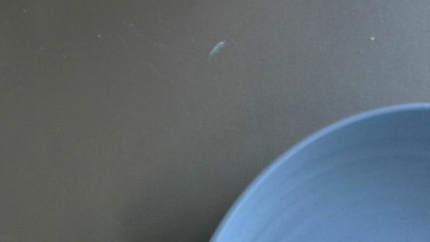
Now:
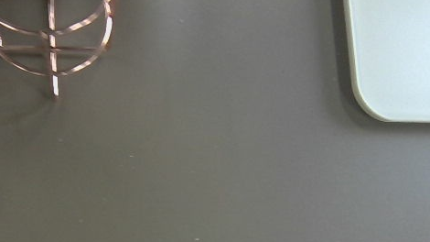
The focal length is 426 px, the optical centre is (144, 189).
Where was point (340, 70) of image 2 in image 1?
out of view
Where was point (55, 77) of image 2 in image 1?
out of view
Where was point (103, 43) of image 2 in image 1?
out of view
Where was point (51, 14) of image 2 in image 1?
out of view
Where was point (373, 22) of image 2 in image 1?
out of view
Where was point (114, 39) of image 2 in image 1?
out of view
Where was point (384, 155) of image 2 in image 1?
out of view
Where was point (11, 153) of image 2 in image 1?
out of view
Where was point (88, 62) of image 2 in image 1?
out of view
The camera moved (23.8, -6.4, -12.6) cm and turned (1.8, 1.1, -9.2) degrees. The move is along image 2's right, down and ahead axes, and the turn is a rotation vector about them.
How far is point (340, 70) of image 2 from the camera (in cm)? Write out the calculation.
Same point in image 1: out of view, so can't triangulate
Estimated depth ≈ 39.2 cm
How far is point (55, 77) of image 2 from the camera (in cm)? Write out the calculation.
Same point in image 1: out of view, so can't triangulate
Estimated depth ≈ 34.8 cm
